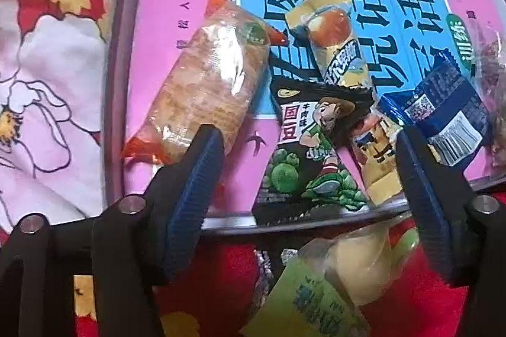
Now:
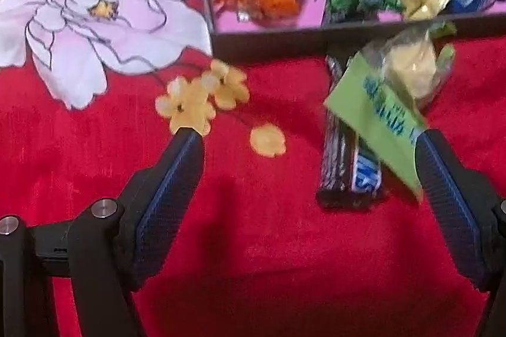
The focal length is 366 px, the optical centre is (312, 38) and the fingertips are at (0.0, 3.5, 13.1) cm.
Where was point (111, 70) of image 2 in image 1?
[3, 230]
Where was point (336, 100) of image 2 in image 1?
[256, 327]
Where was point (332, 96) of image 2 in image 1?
[253, 323]
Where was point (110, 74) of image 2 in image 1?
[3, 234]
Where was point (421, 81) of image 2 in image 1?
[367, 291]
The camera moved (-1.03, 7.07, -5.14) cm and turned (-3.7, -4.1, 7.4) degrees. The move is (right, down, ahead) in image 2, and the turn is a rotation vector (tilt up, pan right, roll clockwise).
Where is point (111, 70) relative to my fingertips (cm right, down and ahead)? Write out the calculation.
Same point in image 1: (3, 230)
Lens distortion: too large to triangulate
Depth by eye ≈ 15.6 cm
Right of the camera ≈ -9.7 cm
Down from the camera ≈ 1.5 cm
Offset = (right, down, depth) - fingertips = (-9.7, 1.5, 15.6) - (0.0, 3.5, 13.1) = (-9.7, -2.0, 2.5) cm
Between the fingers? no
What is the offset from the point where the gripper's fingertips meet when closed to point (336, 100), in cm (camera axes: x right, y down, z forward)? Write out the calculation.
Same point in image 1: (256, 327)
Lens distortion: too large to triangulate
Depth by eye ≈ 15.7 cm
Right of the camera = (x - centre x) · depth / focal length = (336 - 312) · 15.7 / 366 = 1.0 cm
Down from the camera = (y - centre y) · depth / focal length = (100 - 38) · 15.7 / 366 = 2.7 cm
Offset = (right, down, depth) - fingertips = (1.0, 2.7, 15.7) - (0.0, 3.5, 13.1) = (1.0, -0.8, 2.6) cm
Between the fingers? no
